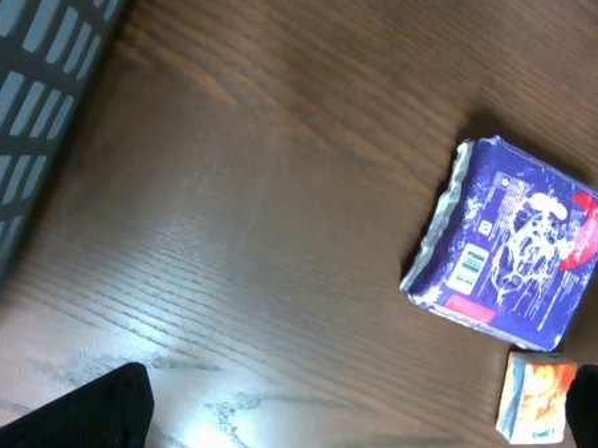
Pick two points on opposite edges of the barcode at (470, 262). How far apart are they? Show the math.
Physical span: about 3.3 cm
Endpoints: (457, 290), (479, 247)
Apparent span = sqrt((479 - 457)^2 + (290 - 247)^2) = 48 px
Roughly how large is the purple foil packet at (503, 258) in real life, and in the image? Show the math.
Physical span: about 12.6 cm
Endpoints: (472, 327), (546, 164)
Apparent span = sqrt((546 - 472)^2 + (327 - 164)^2) = 179 px
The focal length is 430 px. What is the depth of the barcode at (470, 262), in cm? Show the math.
Depth = focal length * physical span / apparent span = 430 * 3.3 / 48 = 29.6 cm
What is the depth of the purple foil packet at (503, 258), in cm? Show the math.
Depth = focal length * physical span / apparent span = 430 * 12.6 / 179 = 30.3 cm
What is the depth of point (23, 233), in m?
0.280
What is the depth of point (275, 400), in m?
0.335
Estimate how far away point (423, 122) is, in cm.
33.2
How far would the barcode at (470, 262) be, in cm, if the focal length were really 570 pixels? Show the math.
Depth = focal length * physical span / apparent span = 570 * 3.3 / 48 = 39.2 cm
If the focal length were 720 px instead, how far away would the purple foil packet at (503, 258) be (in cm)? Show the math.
Depth = focal length * physical span / apparent span = 720 * 12.6 / 179 = 50.7 cm
